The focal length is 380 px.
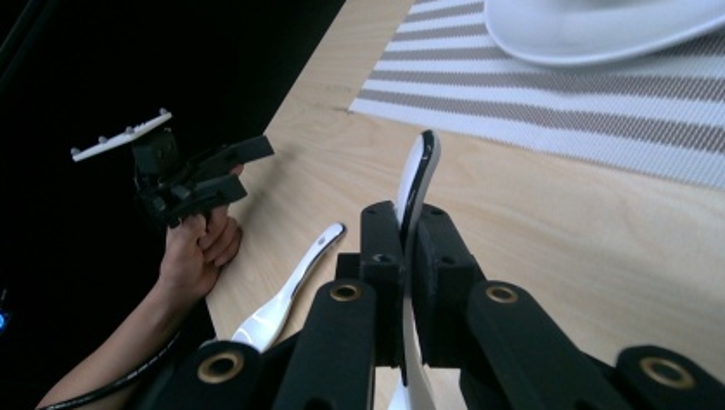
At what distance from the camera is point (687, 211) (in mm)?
145

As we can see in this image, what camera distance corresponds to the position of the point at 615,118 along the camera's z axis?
0.593 ft

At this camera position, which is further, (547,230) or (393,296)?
(547,230)

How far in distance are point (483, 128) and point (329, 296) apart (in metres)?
0.202

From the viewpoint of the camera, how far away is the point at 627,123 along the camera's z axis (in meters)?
0.176

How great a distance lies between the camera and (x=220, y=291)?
1.352 feet

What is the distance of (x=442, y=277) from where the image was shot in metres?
0.072

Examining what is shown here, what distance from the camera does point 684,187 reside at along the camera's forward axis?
0.149m

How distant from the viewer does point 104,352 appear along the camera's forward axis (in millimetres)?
408

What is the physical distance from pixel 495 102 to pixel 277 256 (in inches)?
9.13

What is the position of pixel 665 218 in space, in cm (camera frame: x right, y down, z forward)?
(12.1, 0.6, 14.9)

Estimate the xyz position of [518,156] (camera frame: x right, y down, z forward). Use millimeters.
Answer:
(88, -27, 212)

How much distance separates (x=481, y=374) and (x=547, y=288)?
0.407ft

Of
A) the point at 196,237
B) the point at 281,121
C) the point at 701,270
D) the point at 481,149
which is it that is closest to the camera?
the point at 701,270

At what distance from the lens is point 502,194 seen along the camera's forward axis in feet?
0.684

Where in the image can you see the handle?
(417, 173)

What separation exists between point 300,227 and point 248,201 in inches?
5.75

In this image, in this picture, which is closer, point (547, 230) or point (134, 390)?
point (547, 230)
